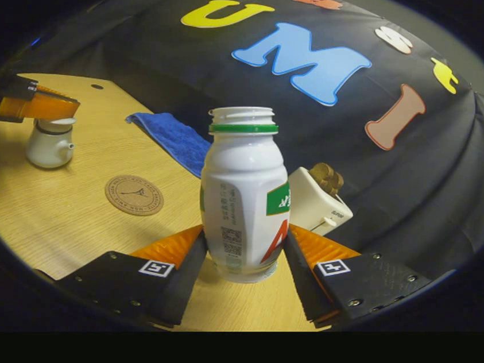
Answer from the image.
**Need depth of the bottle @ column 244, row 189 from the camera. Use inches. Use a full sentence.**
In this image, the depth of the bottle @ column 244, row 189 is roughly 3.7 inches.

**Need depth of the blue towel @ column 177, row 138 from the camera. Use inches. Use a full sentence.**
In this image, the depth of the blue towel @ column 177, row 138 is roughly 15.6 inches.

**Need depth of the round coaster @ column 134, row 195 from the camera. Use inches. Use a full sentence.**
In this image, the depth of the round coaster @ column 134, row 195 is roughly 8.4 inches.

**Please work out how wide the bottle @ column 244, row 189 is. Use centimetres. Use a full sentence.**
A gripper closing on the bottle @ column 244, row 189 needs an opening of about 5.2 centimetres.

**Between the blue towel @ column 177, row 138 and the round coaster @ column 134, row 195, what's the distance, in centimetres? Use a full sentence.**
The straight-line distance between the blue towel @ column 177, row 138 and the round coaster @ column 134, row 195 is 22.0 centimetres.

